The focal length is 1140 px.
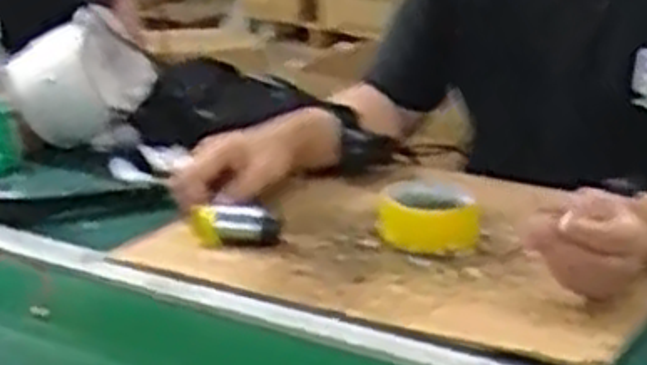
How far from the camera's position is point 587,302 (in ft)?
3.01

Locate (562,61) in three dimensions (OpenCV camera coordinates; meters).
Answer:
(0.273, -0.139, 1.292)

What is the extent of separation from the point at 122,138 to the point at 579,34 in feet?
1.71

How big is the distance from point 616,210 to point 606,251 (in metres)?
0.04

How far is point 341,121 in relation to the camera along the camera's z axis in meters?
1.26

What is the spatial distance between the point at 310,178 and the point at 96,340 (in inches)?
16.91

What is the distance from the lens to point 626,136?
1.28 m

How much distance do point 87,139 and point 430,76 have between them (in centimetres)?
40.5

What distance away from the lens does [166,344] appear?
88.9 centimetres

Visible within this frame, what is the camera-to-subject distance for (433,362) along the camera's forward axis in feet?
2.82

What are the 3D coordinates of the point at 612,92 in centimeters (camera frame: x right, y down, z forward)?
(32.9, -10.2, 128.0)

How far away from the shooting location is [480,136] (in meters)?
1.36

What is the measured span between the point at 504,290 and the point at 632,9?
42.5 centimetres

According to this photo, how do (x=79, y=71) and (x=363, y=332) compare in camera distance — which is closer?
(x=363, y=332)

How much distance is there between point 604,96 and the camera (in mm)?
1283

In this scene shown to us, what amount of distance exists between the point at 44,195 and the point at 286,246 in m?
0.27

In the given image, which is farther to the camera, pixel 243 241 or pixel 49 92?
pixel 49 92

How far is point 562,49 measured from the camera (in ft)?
4.23

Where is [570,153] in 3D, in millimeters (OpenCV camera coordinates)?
(287, -34, 1308)

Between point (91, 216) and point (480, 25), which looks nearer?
point (91, 216)

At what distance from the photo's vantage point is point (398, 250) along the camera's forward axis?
41.81 inches

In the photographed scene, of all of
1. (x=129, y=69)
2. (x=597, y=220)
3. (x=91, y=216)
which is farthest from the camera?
(x=129, y=69)

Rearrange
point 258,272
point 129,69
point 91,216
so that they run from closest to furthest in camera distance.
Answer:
1. point 258,272
2. point 91,216
3. point 129,69
